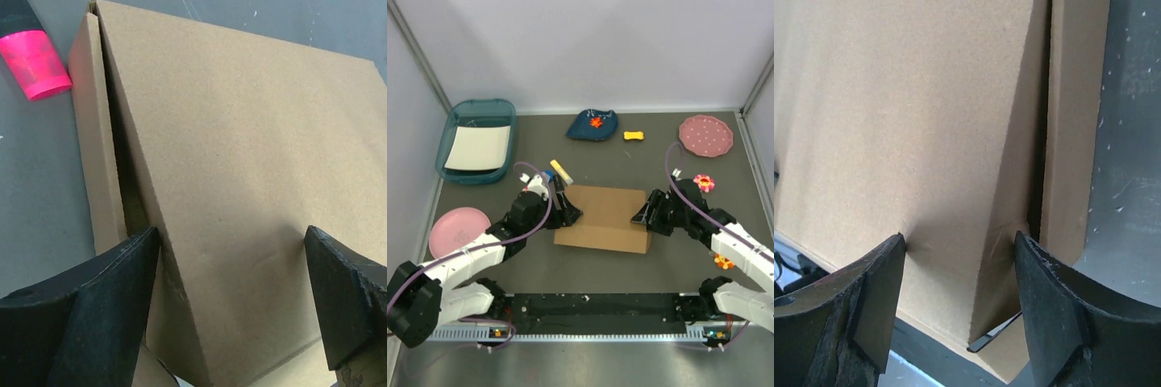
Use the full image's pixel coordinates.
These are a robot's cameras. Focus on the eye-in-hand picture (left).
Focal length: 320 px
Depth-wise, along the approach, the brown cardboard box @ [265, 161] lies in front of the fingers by 3.9 cm.
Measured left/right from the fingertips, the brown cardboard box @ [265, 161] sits 1.8 cm right.
